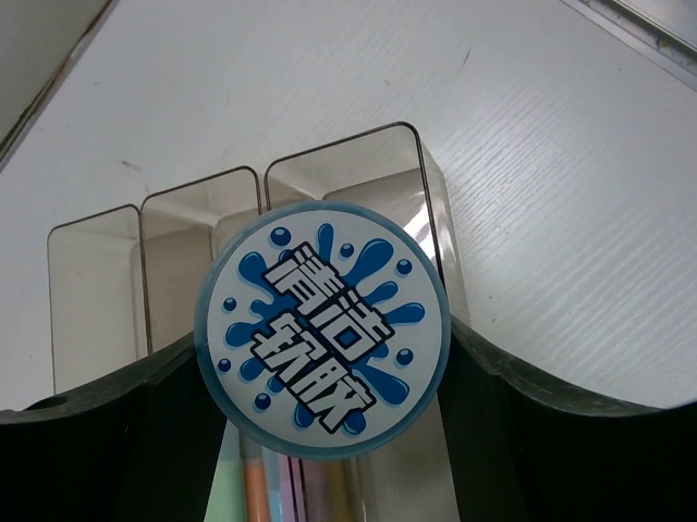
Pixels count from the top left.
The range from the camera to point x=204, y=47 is thirty-one centimetres.
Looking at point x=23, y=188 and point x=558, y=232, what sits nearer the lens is point x=558, y=232.
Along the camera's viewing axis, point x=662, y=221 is twenty centimetres out.
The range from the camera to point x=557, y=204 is twenty-one centimetres.
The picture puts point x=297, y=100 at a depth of twenty-eight centimetres.
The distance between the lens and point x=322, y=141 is twenty-seven centimetres.
